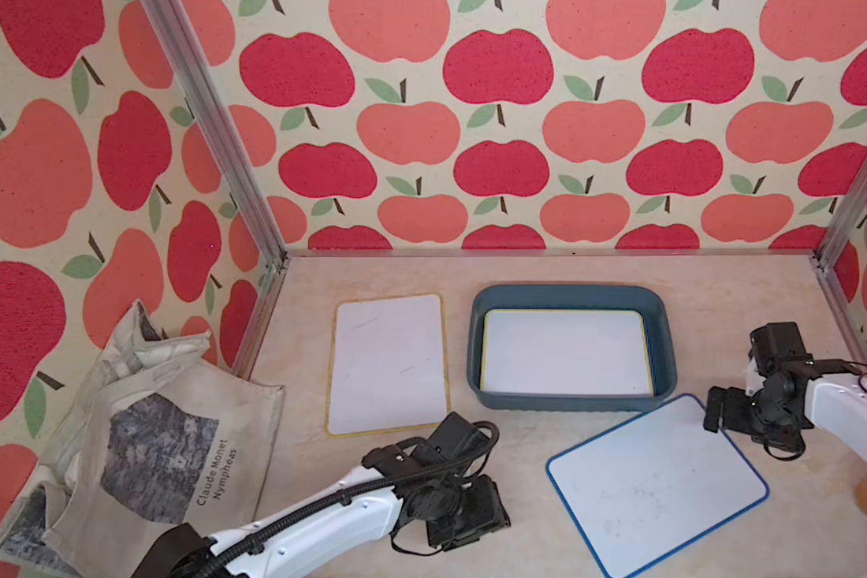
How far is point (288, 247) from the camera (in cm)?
127.6
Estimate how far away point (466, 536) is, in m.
0.74
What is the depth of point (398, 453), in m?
0.64
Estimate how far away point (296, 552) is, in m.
0.48
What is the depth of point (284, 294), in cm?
116.6
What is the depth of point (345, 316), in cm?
113.2
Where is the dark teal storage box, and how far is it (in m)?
(552, 348), 1.051 m
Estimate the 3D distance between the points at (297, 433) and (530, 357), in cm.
41.8
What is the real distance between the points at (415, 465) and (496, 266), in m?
0.63
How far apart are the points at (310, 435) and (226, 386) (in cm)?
16.3
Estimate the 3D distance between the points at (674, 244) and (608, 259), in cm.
16.3
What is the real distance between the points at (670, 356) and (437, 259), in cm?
53.2
